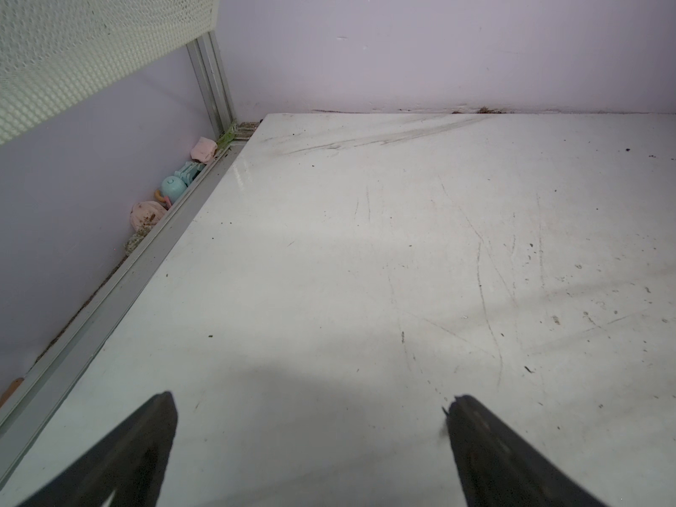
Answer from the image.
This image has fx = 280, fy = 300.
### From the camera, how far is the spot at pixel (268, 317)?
About 19.9 centimeters from the camera.

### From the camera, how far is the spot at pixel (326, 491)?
About 13.8 centimeters from the camera.

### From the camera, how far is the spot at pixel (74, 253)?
About 25.2 centimeters from the camera.

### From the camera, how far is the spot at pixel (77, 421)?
About 15.9 centimeters from the camera.

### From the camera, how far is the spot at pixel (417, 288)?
About 21.0 centimeters from the camera.

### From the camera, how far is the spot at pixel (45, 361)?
About 20.3 centimeters from the camera.

